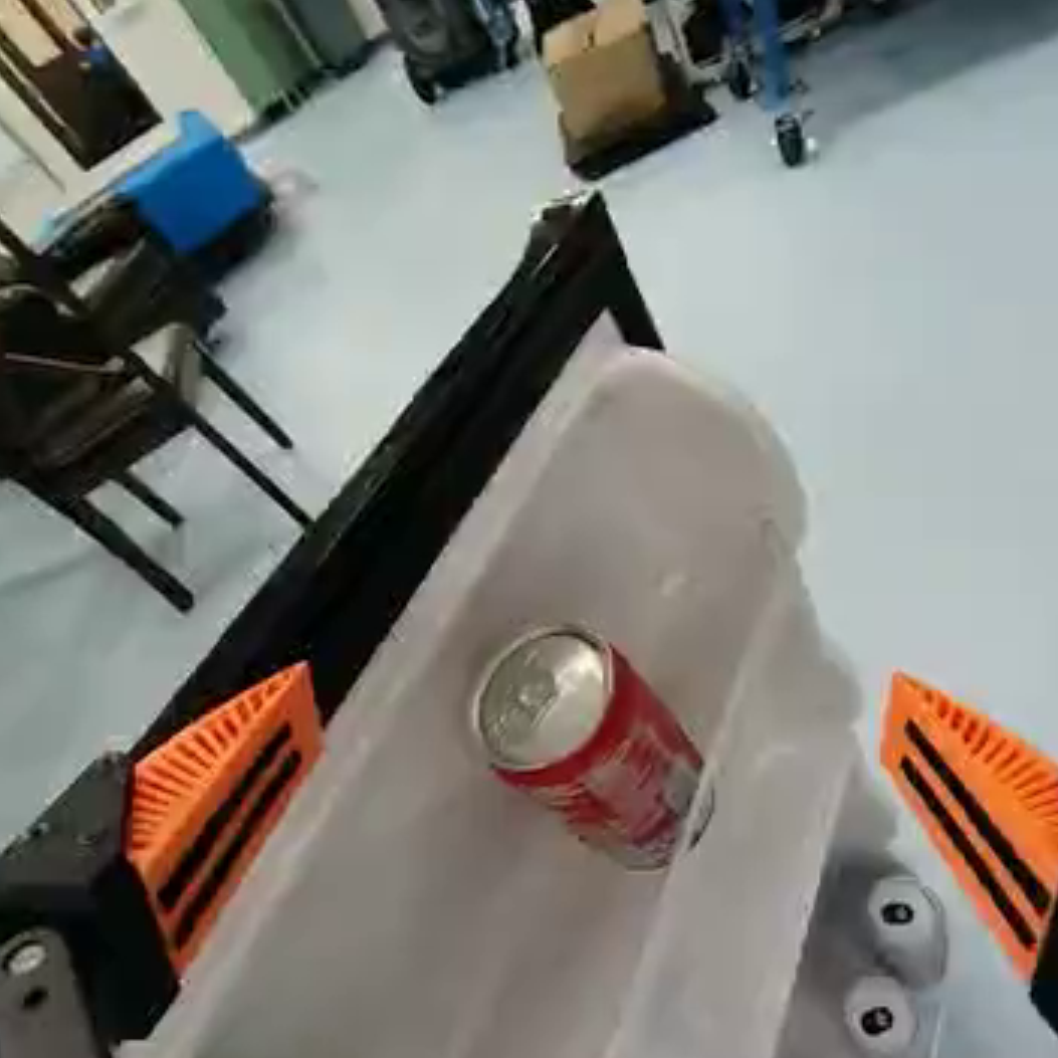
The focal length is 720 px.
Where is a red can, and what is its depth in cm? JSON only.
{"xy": [574, 730], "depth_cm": 22.2}
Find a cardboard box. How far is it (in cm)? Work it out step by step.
Location: (601, 61)
Endpoints: (549, 83), (656, 51)
Span in pixels = √((656 - 549)² + (83 - 51)²) = 112 px
Actual span ≈ 37.7 cm
Depth = focal length × actual span / span in pixels = 720 × 37.7 / 112 = 242.4 cm
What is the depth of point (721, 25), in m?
2.63
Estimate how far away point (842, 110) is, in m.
2.13
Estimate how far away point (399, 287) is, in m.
2.55
